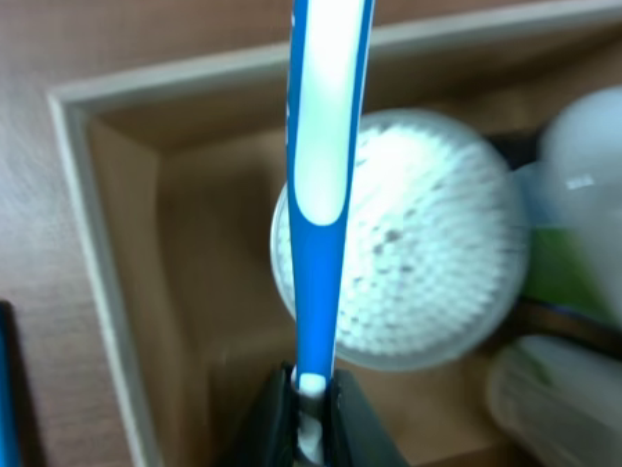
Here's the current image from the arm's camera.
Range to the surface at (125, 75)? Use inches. 8.3 in
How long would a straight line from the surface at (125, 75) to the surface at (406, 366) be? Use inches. 7.1 in
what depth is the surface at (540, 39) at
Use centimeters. 14.1 cm
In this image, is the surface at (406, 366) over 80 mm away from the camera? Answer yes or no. yes
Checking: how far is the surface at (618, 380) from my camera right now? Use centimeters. 14.3 cm
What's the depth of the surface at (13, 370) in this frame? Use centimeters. 21.3 cm
